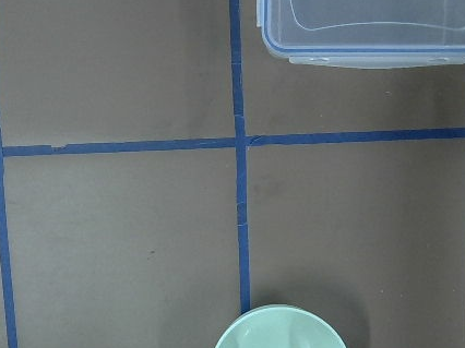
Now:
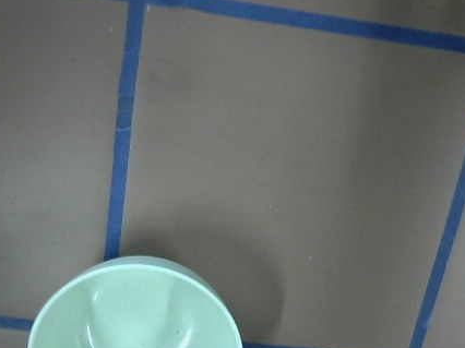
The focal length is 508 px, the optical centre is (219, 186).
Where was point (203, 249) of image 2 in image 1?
[305, 299]
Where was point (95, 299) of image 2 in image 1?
[243, 343]
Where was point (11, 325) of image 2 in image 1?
out of view
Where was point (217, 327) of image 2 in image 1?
out of view
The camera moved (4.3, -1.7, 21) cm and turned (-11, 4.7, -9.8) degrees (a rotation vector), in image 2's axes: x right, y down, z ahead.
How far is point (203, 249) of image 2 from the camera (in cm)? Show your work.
In image 1: (305, 299)
Lens distortion: small
With the camera's turn undone = (305, 299) rotated by (11, -4.7, 9.8) degrees = (250, 208)
Disparity in x = 250 - 203 = 47 px
Pixels from centre = 250 - 219 = 31 px
Depth = (focal length * move right - pixels from centre * move ahead) / disparity = (508 * 4.3 - 31 * 21) / 47 = (2184.4 - 651) / 47 = 1533.4 / 47 = 32.6 cm
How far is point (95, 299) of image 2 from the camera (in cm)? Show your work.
In image 1: (243, 343)
Lens distortion: small
With the camera's turn undone = (243, 343) rotated by (11, -4.7, 9.8) degrees = (183, 240)
Disparity in x = 183 - 95 = 88 px
Pixels from centre = 183 - 219 = -36 px
Depth = (focal length * move right - pixels from centre * move ahead) / disparity = (508 * 4.3 - (-36) * 21) / 88 = (2184.4 - (-756)) / 88 = 2940.4 / 88 = 33.4 cm
